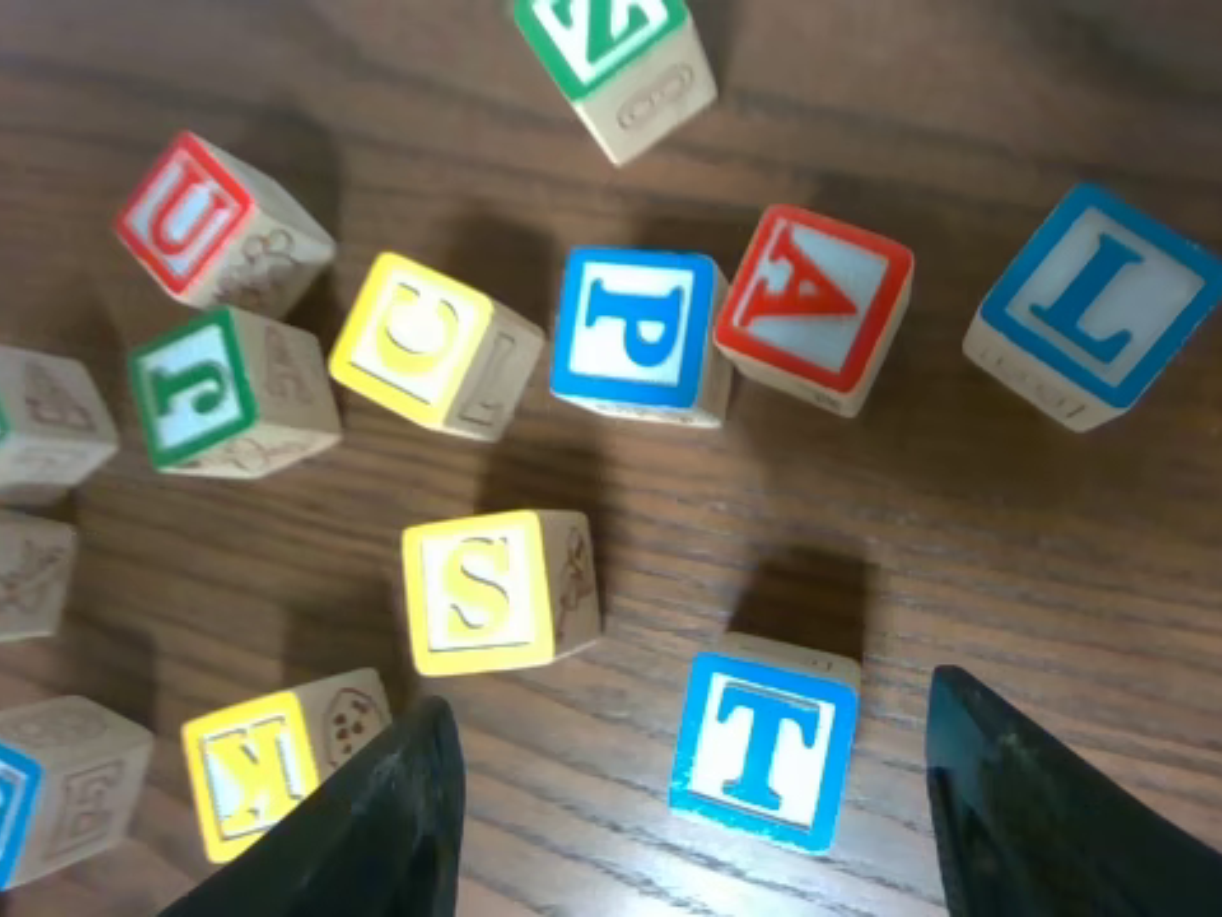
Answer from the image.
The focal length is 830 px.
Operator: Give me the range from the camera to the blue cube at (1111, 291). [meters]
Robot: I'd say 0.140 meters.
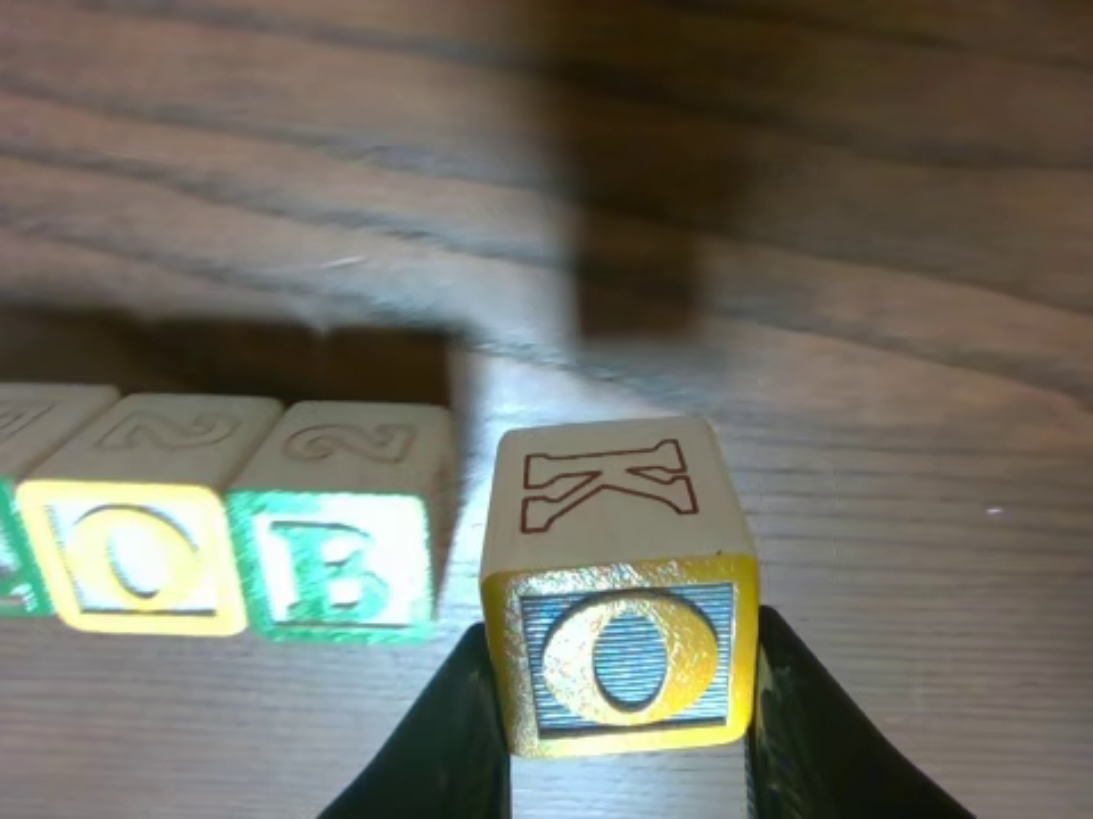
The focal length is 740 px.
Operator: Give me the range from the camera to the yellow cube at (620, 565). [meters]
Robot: I'd say 0.082 meters.
